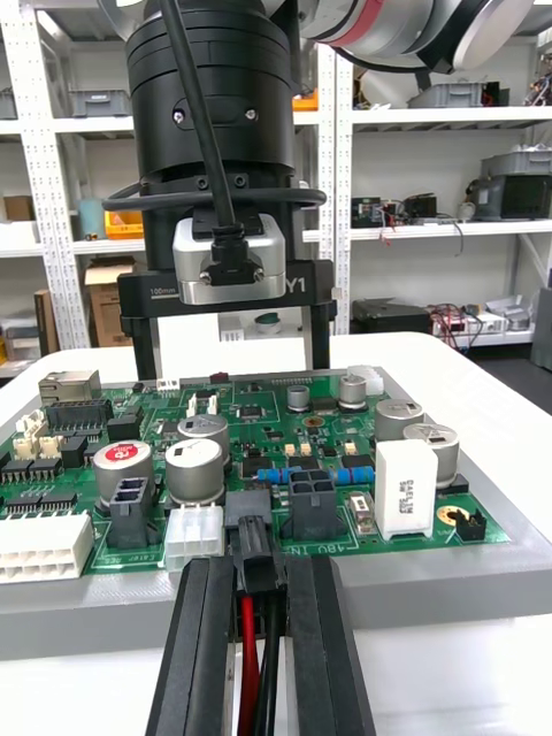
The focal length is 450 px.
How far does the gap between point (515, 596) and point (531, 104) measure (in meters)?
3.257

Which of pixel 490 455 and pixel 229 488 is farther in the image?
pixel 490 455

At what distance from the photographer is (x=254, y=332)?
2.902 metres

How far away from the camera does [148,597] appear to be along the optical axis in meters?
0.116

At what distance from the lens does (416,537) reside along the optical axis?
131 millimetres

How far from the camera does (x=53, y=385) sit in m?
0.227

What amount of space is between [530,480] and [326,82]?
2.103 m

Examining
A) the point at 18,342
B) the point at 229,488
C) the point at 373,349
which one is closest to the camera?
the point at 229,488

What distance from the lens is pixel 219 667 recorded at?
0.247 ft

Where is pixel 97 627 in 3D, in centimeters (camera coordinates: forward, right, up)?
(11.6, -4.5, -6.8)

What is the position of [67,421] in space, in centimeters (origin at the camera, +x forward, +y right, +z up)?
(20.6, -9.4, -2.5)

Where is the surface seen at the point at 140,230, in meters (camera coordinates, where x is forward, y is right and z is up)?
(2.312, -0.673, 0.698)

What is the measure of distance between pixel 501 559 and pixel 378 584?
0.116 ft

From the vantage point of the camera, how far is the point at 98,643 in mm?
117

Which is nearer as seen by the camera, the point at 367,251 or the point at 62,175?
the point at 62,175

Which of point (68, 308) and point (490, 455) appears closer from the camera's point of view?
point (490, 455)

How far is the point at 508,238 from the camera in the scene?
286.8cm

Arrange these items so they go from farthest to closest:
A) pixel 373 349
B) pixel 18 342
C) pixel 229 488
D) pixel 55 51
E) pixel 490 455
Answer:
pixel 18 342 > pixel 55 51 > pixel 373 349 > pixel 490 455 > pixel 229 488

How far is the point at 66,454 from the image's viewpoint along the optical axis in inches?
6.93

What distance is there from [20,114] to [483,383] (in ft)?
7.725

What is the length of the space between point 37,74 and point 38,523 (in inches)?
99.41

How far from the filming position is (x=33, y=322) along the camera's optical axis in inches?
101.42

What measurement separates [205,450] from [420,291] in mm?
2965
